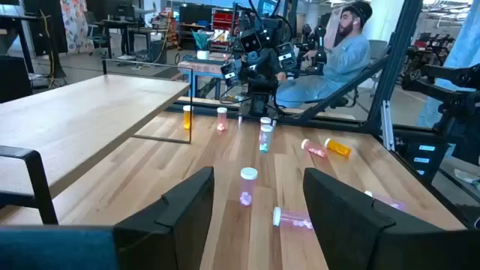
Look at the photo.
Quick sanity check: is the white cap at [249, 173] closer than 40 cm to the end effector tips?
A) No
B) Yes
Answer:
B) Yes
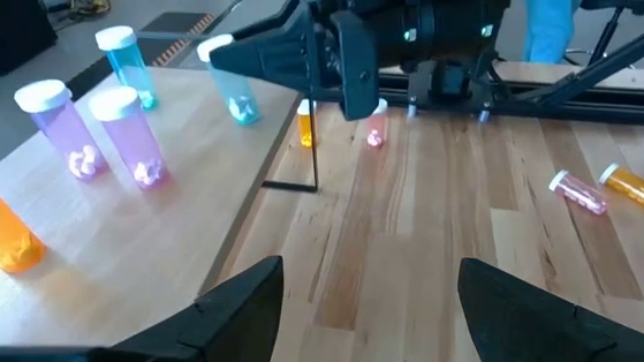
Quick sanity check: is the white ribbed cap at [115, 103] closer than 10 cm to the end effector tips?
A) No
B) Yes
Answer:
A) No
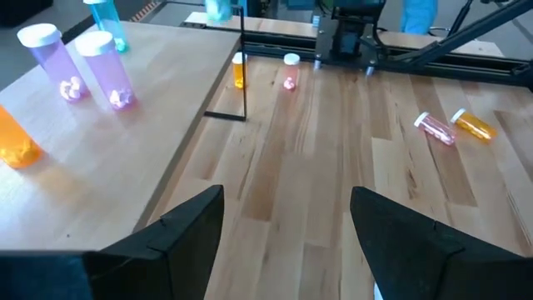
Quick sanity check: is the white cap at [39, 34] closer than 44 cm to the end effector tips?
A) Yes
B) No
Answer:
A) Yes
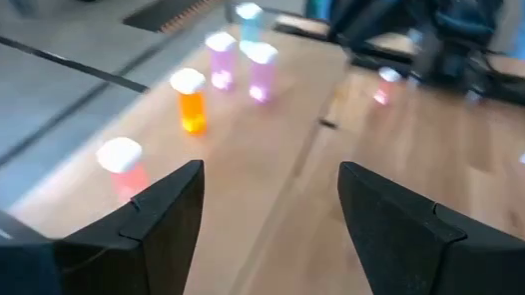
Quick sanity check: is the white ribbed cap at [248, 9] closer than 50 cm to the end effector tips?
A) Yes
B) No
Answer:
A) Yes
